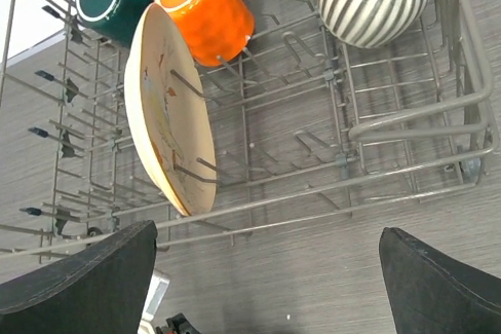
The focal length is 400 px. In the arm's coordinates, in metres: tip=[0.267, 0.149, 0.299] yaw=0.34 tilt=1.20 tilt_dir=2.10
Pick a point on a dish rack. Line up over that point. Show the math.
Dish rack: at (282, 118)
Spot straight below the gripper: (397, 282)
Gap right in the picture ≈ -0.116 m
Gap up in the picture ≈ 0.194 m
Picture right, in the arm's axes = (cos(yaw), sin(yaw)) = (cos(0.34), sin(0.34)) = (0.943, 0.333)
Picture up, in the arm's axes = (-sin(yaw), cos(yaw)) = (-0.333, 0.943)
Move = gap right × picture right + gap up × picture up = -0.116 × (0.943, 0.333) + 0.194 × (-0.333, 0.943) = (-0.174, 0.144) m
New position = tip + move = (0.267, 0.149) + (-0.174, 0.144) = (0.093, 0.293) m
Distance to move = √((-0.174)² + 0.144²) = 0.226 m
Lined up before moving (within 0.02 m)? 0.226 ≥ 0.02, so no
